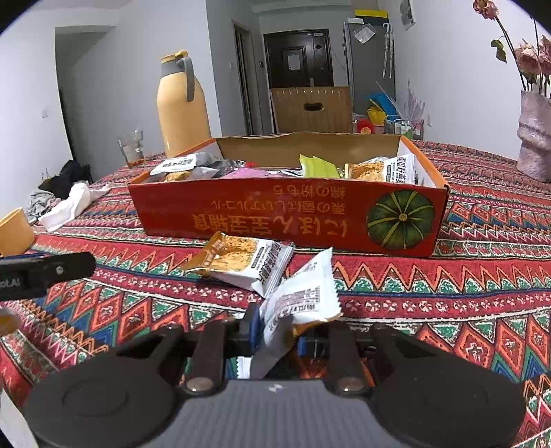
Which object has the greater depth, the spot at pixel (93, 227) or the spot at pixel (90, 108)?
the spot at pixel (90, 108)
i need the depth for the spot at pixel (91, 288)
214 mm
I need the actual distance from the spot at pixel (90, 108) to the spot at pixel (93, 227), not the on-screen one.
3886 mm
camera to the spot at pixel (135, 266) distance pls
240 mm
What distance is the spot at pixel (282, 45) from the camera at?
3613 mm
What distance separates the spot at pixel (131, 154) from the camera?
656 mm
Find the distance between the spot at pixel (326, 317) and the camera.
90 mm
